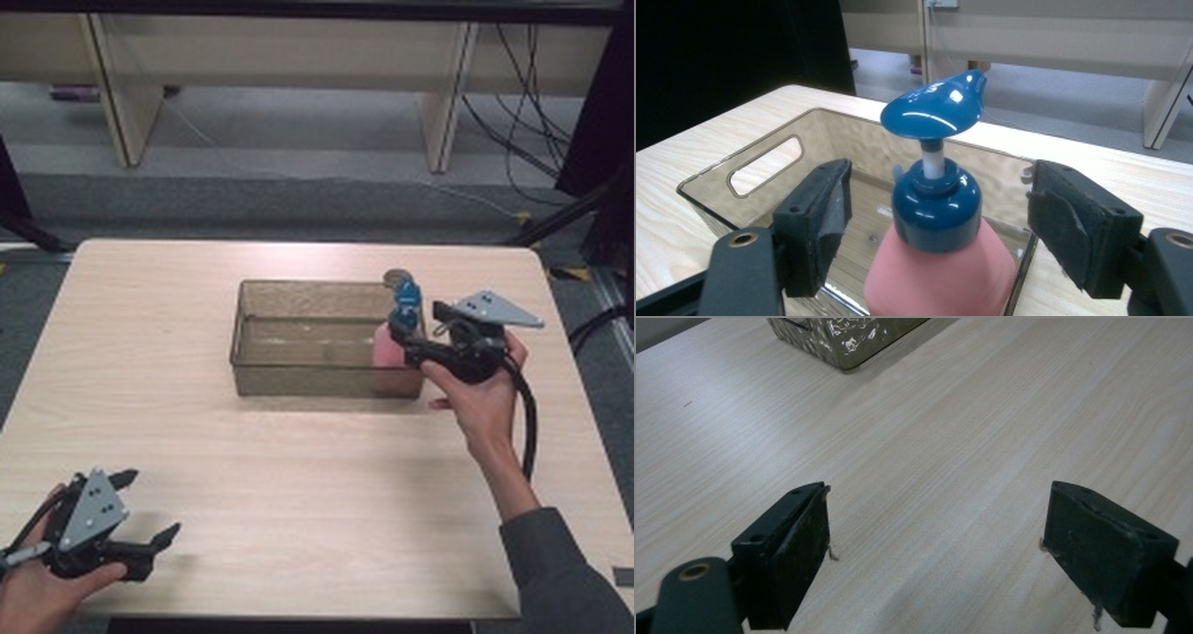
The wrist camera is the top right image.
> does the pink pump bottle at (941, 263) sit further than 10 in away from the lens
no
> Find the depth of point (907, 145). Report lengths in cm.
28.9 cm
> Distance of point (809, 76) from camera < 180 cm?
yes
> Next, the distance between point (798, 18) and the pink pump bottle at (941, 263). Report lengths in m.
1.364 m
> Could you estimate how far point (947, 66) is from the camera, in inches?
69.3 in
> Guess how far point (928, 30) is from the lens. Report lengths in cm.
164.7 cm
